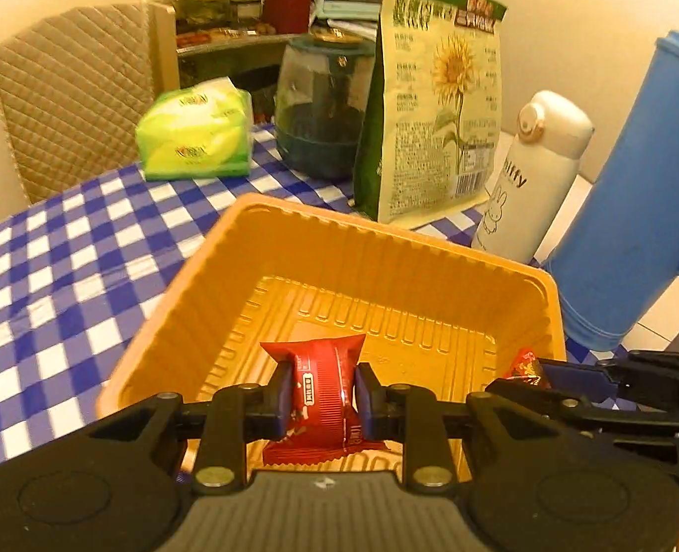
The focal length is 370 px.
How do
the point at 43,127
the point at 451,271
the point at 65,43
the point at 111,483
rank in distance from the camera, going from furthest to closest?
1. the point at 43,127
2. the point at 65,43
3. the point at 451,271
4. the point at 111,483

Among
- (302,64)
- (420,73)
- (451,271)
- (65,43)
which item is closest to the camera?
(451,271)

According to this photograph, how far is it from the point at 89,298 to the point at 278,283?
0.584 feet

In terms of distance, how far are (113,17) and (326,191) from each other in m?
0.756

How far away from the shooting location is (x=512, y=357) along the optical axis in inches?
10.69

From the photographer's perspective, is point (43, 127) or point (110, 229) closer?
point (110, 229)

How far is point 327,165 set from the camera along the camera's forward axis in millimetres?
408

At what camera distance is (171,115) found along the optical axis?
36.2 centimetres

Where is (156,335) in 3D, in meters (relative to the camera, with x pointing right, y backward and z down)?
(-0.110, -0.202, 0.036)

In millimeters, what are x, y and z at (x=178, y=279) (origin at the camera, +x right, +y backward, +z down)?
(-107, -231, 2)

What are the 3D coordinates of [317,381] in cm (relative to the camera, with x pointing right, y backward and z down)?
(-0.8, -13.8, 4.0)

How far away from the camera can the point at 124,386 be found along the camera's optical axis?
0.176 metres

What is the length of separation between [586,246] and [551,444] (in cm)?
30.0

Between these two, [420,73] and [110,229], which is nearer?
[420,73]

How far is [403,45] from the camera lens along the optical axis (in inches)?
11.29

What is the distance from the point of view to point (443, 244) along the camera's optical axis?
0.928 feet

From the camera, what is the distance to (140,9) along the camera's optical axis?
0.621 metres

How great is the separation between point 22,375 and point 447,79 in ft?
1.606

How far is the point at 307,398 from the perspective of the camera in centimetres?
13.3

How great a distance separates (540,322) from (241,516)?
0.267 metres

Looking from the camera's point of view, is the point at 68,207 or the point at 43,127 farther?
the point at 43,127

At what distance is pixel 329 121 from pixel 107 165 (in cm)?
77.6

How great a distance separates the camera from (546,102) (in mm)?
244
